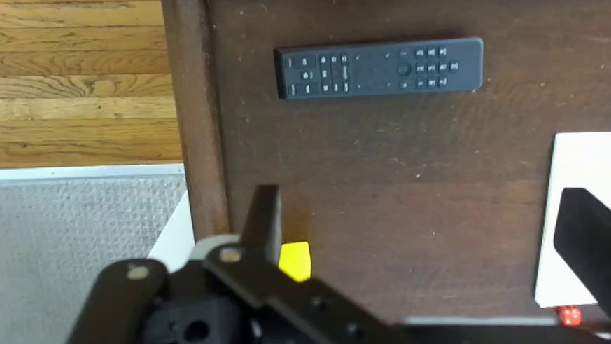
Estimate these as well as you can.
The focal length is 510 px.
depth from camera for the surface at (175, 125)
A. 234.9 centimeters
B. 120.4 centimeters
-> B.
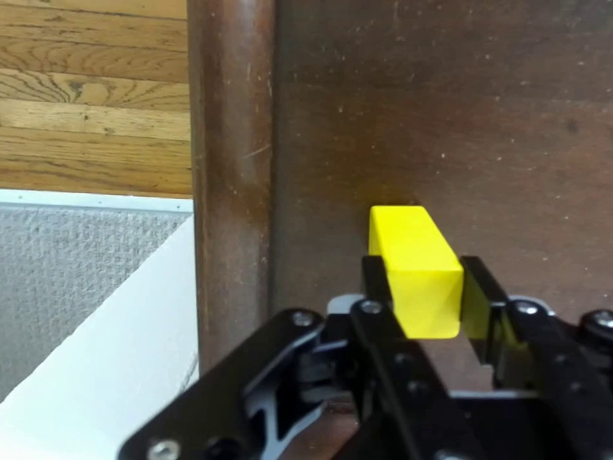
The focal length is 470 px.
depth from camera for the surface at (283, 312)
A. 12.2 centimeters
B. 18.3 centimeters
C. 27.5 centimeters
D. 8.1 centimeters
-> A.
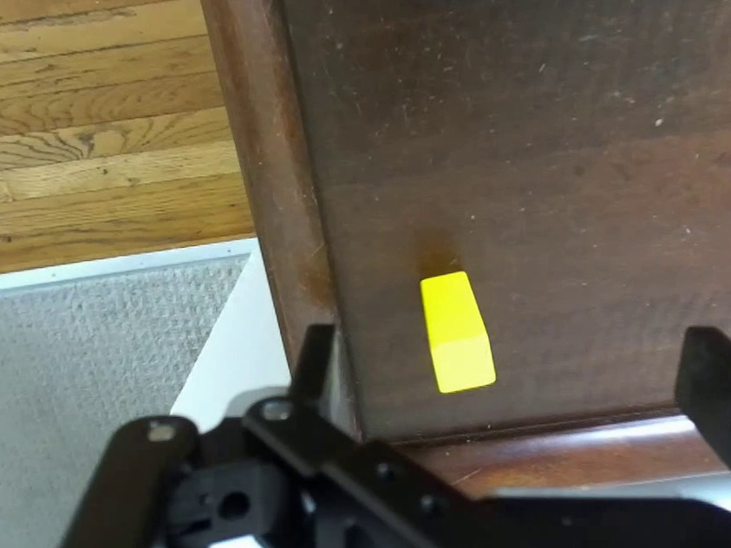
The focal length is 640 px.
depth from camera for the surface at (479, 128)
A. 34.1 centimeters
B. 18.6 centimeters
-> A.
